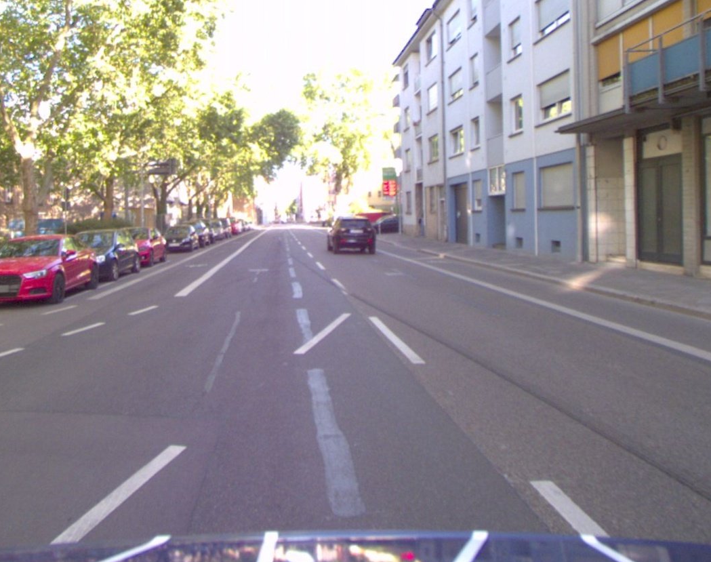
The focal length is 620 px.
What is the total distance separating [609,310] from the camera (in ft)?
38.3

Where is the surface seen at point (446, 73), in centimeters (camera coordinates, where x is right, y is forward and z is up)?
(451, 3226, 1089)

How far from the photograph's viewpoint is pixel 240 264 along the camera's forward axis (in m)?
22.1

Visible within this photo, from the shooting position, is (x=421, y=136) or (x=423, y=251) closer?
(x=423, y=251)

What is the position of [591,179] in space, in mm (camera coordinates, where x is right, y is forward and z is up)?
(6376, 18063, 2892)

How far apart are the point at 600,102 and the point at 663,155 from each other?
126 inches

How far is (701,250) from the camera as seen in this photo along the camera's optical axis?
13974mm

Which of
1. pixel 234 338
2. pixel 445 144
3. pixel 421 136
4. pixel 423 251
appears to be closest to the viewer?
pixel 234 338

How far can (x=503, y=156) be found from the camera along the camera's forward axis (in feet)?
81.4

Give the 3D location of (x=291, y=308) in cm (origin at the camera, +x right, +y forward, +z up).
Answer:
(-128, 1144, -47)

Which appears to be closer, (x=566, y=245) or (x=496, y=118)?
(x=566, y=245)

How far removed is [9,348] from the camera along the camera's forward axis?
8.16m

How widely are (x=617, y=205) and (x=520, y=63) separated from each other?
24.1ft

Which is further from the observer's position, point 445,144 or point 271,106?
point 271,106

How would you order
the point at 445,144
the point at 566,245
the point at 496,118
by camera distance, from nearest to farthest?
the point at 566,245 < the point at 496,118 < the point at 445,144

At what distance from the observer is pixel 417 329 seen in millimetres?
9370

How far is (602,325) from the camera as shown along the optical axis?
10.2 m

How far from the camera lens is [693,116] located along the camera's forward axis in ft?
44.6

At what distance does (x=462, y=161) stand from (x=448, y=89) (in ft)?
14.5

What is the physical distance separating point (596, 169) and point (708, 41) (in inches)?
272

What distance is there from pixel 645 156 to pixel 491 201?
1132 centimetres

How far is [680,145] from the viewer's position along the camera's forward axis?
14432 millimetres

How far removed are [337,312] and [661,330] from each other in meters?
4.86
